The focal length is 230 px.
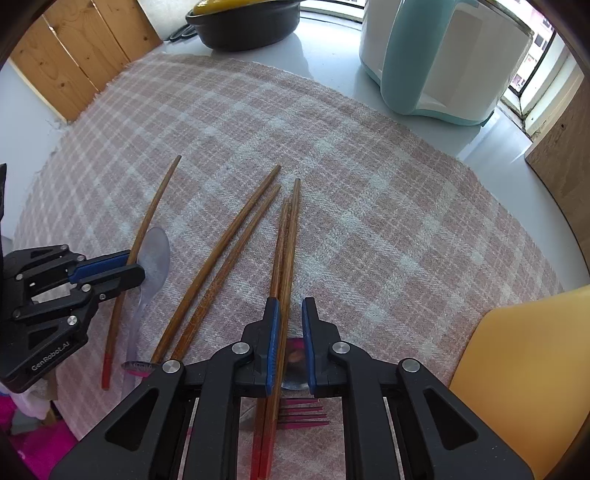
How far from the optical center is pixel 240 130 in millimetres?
173

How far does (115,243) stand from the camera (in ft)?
0.520

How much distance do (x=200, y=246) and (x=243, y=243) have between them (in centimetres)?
3.2

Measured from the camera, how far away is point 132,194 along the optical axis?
169 mm

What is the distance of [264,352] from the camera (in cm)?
7.8

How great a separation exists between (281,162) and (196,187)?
0.069 meters

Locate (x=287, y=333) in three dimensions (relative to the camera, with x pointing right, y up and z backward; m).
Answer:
(-0.002, -0.053, -0.131)

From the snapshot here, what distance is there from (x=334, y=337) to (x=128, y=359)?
0.165 metres

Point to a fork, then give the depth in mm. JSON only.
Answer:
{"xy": [302, 415], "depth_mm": 114}

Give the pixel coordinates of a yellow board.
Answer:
(523, 369)

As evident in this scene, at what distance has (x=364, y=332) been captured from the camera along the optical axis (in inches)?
5.02

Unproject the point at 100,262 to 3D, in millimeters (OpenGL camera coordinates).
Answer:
(-138, -12, -121)

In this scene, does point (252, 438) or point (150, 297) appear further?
point (150, 297)

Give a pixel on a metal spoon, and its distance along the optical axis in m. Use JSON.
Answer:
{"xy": [295, 373], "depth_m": 0.120}

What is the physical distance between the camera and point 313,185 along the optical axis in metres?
0.152

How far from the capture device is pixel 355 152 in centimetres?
15.8

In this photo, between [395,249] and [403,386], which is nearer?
[403,386]

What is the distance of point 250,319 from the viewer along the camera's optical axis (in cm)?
13.6

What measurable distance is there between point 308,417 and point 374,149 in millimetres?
196

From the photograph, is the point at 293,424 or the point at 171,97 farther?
the point at 171,97
